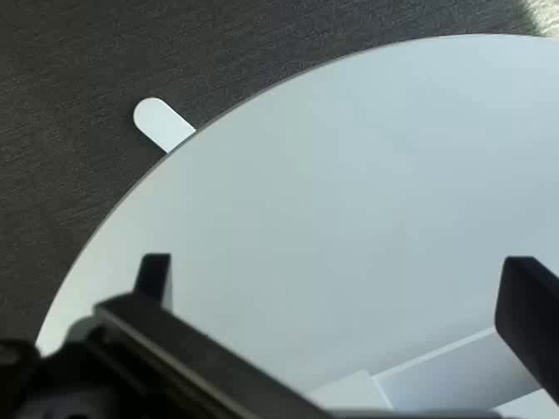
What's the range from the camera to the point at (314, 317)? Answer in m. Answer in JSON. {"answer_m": 0.71}
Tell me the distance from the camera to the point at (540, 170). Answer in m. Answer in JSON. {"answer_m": 0.71}
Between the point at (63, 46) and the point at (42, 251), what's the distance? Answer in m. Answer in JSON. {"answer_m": 0.50}
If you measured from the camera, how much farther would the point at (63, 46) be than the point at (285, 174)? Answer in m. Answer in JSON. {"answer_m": 0.67}
